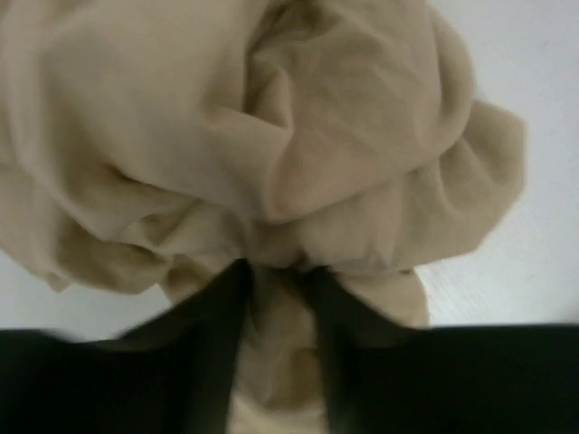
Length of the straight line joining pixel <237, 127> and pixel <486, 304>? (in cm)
approx. 17.4 centimeters
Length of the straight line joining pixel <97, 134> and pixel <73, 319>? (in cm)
approx. 12.6 centimeters
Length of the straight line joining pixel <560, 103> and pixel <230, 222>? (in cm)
approx. 20.0 centimeters
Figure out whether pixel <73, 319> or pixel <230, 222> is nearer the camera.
pixel <230, 222>
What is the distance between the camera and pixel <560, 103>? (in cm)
approx. 20.1 centimeters
